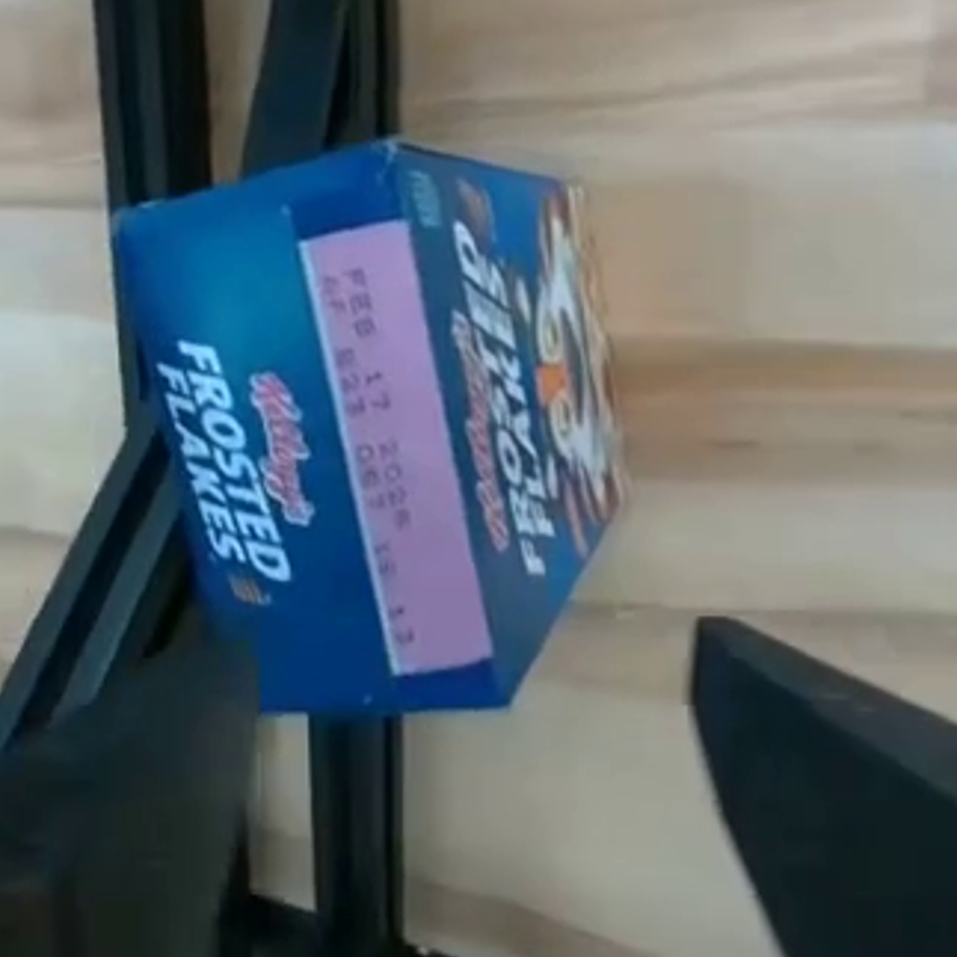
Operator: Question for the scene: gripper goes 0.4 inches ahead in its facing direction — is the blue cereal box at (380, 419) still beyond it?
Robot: Yes.
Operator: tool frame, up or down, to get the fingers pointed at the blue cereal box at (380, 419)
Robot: Up.
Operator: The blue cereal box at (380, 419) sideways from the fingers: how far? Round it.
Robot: 0.01 meters to the left.
